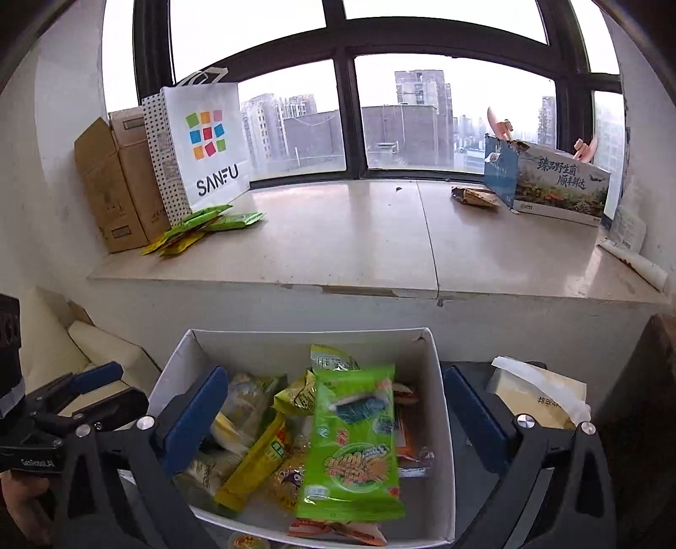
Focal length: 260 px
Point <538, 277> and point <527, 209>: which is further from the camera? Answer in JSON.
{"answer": "point <527, 209>"}
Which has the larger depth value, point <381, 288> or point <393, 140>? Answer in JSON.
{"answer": "point <393, 140>"}
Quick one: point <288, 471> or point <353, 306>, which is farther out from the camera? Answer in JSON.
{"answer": "point <353, 306>"}
